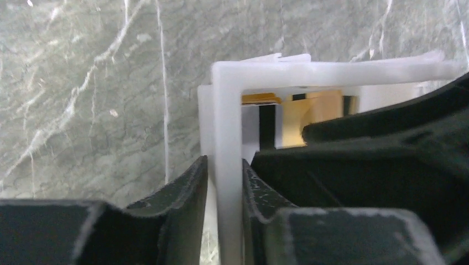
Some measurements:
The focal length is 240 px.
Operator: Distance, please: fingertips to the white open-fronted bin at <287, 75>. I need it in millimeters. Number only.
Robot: 65
